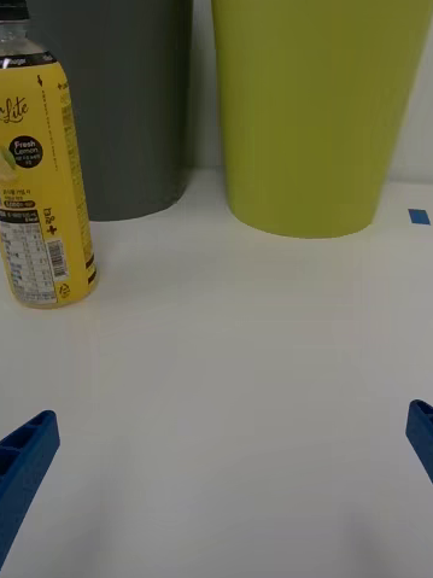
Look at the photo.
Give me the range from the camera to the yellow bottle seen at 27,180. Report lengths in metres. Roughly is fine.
0.29 metres
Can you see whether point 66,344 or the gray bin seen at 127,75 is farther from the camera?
the gray bin seen at 127,75
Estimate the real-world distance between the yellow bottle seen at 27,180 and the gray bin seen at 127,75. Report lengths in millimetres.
163 millimetres
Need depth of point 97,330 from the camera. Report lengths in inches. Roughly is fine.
13 inches
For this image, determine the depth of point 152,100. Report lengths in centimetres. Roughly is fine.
43 centimetres
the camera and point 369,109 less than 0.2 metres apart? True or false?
false
